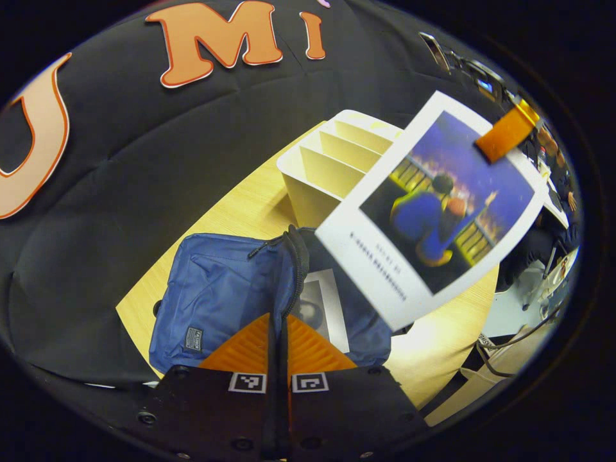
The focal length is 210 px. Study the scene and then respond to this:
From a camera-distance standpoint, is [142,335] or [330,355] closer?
[330,355]

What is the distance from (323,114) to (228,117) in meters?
0.497

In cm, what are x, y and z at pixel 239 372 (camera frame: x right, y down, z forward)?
(-2.7, 7.2, 6.7)

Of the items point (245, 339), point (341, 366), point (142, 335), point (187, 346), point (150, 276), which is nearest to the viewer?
point (341, 366)

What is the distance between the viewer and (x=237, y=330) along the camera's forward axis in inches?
10.58

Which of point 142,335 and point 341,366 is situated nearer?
point 341,366

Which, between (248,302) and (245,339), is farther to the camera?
(248,302)

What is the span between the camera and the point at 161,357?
20.7 centimetres

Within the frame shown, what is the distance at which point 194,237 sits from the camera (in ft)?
1.121

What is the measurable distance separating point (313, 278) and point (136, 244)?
424 millimetres

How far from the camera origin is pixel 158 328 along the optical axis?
0.239m

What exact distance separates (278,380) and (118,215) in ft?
1.489

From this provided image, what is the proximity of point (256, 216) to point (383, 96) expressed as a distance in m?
0.864

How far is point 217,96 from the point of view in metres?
0.339

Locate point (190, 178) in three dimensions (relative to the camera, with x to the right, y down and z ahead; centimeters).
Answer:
(-27.9, -14.9, 42.5)

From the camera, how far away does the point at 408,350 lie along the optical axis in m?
0.287

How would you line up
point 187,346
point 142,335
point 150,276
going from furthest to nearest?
1. point 150,276
2. point 142,335
3. point 187,346

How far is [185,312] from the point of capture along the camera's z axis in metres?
0.272

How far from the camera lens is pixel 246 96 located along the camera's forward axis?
0.395 m

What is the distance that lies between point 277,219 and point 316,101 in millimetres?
566

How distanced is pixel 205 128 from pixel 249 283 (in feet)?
1.307

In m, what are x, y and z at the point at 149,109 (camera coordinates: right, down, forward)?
(-0.271, -0.261, 0.226)

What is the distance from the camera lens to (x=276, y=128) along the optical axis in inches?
22.57
